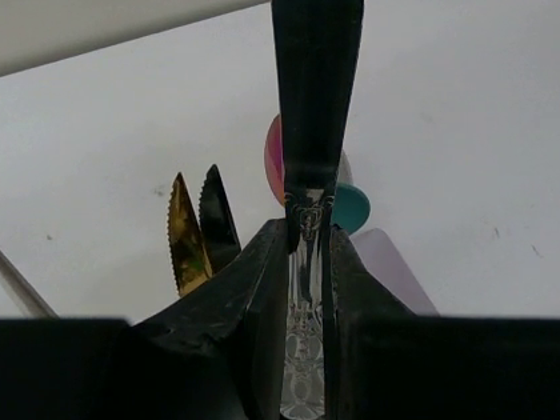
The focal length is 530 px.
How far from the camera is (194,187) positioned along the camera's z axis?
0.412m

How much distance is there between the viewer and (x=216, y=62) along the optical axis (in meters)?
0.462

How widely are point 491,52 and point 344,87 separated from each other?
1.534 feet

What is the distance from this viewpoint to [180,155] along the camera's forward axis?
42.1 centimetres

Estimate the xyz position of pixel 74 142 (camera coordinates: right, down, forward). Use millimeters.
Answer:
(-157, -53, 413)

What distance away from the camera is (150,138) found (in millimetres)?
423

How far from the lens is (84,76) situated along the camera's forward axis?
437mm

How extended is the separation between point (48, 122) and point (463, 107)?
1.181 ft

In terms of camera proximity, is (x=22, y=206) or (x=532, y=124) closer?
(x=22, y=206)

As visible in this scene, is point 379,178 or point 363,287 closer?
point 363,287

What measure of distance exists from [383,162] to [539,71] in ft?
0.723

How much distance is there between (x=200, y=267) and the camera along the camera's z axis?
22.4 centimetres

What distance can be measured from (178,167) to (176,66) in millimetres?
98

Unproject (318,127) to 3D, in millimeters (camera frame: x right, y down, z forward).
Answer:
(9, -20, 126)

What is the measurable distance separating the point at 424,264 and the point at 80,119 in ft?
0.967

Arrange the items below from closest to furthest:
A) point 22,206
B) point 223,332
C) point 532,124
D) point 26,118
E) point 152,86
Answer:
point 223,332, point 22,206, point 26,118, point 152,86, point 532,124

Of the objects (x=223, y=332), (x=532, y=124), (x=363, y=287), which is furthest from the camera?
(x=532, y=124)

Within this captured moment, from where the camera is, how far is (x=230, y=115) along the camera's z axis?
44.2 cm

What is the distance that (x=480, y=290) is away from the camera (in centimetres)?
41.0

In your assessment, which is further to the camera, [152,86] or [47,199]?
[152,86]

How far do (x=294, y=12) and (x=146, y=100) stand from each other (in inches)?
13.75

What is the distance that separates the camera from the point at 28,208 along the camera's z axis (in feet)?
1.274

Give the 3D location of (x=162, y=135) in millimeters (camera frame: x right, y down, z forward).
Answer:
(-94, -60, 426)
